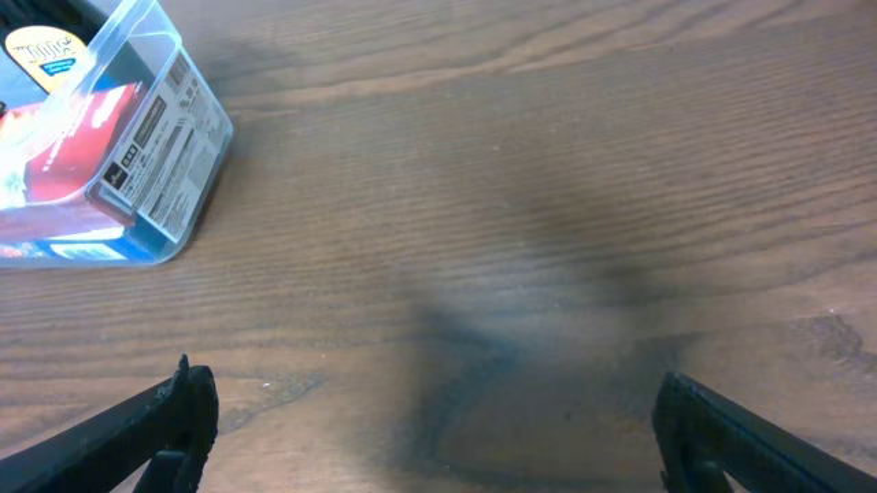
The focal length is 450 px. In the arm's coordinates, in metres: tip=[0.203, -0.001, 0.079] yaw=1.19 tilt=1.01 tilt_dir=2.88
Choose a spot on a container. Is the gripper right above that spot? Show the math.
Container: pixel (114, 143)
Going straight down, the gripper lands at: (477, 460)
Gap right in the picture ≈ -0.155 m
Gap up in the picture ≈ 0.126 m
Picture right, in the arm's axes = (cos(yaw), sin(yaw)) = (cos(1.19), sin(1.19)) = (0.372, 0.928)
Picture up, in the arm's axes = (-sin(yaw), cos(yaw)) = (-0.928, 0.372)
Move = gap right × picture right + gap up × picture up = -0.155 × (0.372, 0.928) + 0.126 × (-0.928, 0.372) = (-0.175, -0.097) m
Target = tip + move = (0.203, -0.001) + (-0.175, -0.097) = (0.028, -0.098) m
Length of the move = √((-0.175)² + (-0.097)²) = 0.200 m
Lined up (within 0.02 m)? 0.200 ≥ 0.02, so no
